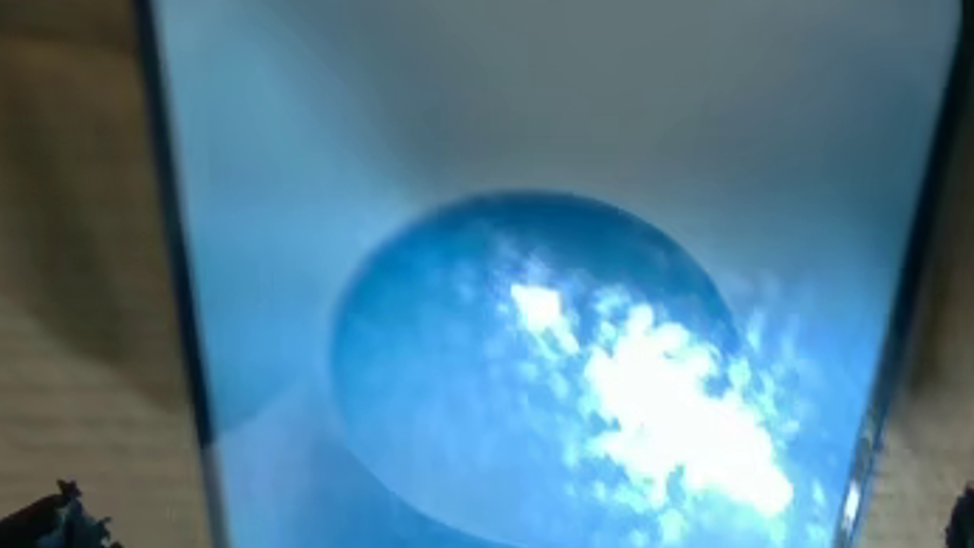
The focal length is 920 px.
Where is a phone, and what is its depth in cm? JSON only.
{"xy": [557, 117], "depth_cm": 8.6}
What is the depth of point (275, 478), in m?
0.106
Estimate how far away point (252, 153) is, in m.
0.089
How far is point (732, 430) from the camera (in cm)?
10.0
